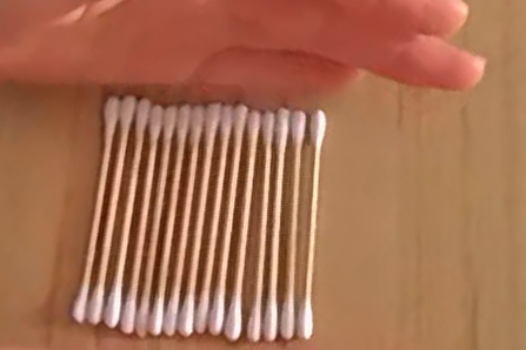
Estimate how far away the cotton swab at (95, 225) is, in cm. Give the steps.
Endpoints: (114, 97), (78, 322)
True size ≈ 7.0 cm
Apparent size = √((114 - 78)² + (322 - 97)²) = 228 px
Focal length ≈ 900 px
Depth = focal length · true size / apparent size = 900 · 7.0 / 228 = 27.6 cm
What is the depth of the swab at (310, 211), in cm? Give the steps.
Endpoints: (316, 111), (303, 339)
True size ≈ 7.0 cm
Apparent size = √((316 - 303)² + (339 - 111)²) = 228 px
Depth = focal length · true size / apparent size = 900 · 7.0 / 228 = 27.6 cm
